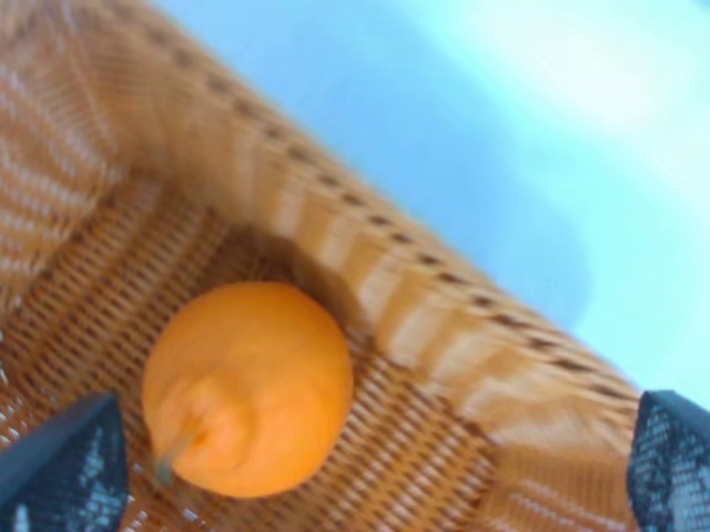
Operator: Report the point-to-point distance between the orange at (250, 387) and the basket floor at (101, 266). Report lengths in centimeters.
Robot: 10.7 cm
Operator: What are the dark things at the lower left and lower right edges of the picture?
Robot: They appear to be the dark, textured tips of the gripper's fingers.
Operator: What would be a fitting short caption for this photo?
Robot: Orange fruit in a woven basket
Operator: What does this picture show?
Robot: A blurry close-up looks down at a round orange fruit with a knobbly stem end lying in a brown woven basket, with a pale blue surface beyond the rim and dark gripper tips at the lower edges.
